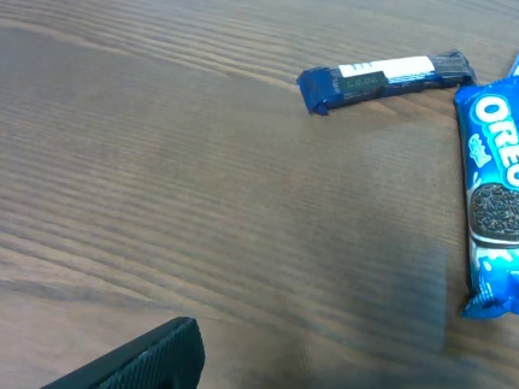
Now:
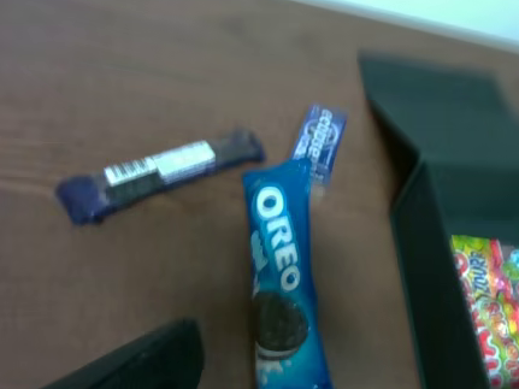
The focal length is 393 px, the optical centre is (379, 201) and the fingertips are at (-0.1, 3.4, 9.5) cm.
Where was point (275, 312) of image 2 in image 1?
[501, 202]
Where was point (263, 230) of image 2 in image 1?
[484, 132]
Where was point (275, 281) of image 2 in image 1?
[501, 175]
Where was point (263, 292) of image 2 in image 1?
[486, 183]
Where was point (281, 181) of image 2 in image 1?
[503, 93]
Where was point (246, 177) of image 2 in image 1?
[461, 91]
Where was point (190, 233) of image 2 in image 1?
[404, 135]
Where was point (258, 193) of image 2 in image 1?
[477, 102]
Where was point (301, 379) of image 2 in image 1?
out of view
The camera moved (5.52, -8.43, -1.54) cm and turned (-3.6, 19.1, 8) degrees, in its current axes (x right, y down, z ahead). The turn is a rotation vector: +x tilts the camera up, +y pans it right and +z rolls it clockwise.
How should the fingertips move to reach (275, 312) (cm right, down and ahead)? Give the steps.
Match in image 1: (501, 202)
Lens distortion: small
Without the rotation = (501, 202) rotated by (3.6, -19.1, -8) degrees = (364, 170)
Disparity in y = 170 - 312 = -142 px
Pixels from centre = 170 - 201 = -31 px
Depth = (focal length · move down - pixels from centre · move ahead) / disparity = (393 · (-8.43) - (-31) · (-1.54)) / (-142) = (-3312.99 - 47.74) / (-142) = -3360.73 / (-142) = 23.7 cm
Right of the camera = (x - centre x) · depth / focal length = (275 - 379) · 23.7 / 393 = -6.3 cm
Down from the camera = (y - centre y) · depth / focal length = (312 - 201) · 23.7 / 393 = 6.7 cm
From the fingertips = (right, down, depth) - fingertips = (-6.3, 6.7, 23.7) - (-0.1, 3.4, 9.5) = (-6.2, 3.3, 14.2) cm
If I closed now, would that point be between the fingertips? no
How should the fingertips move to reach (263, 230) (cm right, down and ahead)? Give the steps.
Match in image 1: (484, 132)
Lens distortion: small
Without the rotation = (484, 132) rotated by (3.6, -19.1, -8) degrees = (339, 104)
Disparity in y = 104 - 230 = -126 px
Pixels from centre = 104 - 201 = -97 px
Depth = (focal length · move down - pixels from centre · move ahead) / disparity = (393 · (-8.43) - (-97) · (-1.54)) / (-126) = (-3312.99 - 149.38) / (-126) = -3462.37 / (-126) = 27.5 cm
Right of the camera = (x - centre x) · depth / focal length = (263 - 379) · 27.5 / 393 = -8.1 cm
Down from the camera = (y - centre y) · depth / focal length = (230 - 201) · 27.5 / 393 = 2.0 cm
From the fingertips = (right, down, depth) - fingertips = (-8.1, 2.0, 27.5) - (-0.1, 3.4, 9.5) = (-8.0, -1.4, 18.0) cm
If I closed now, would that point be between the fingertips? no
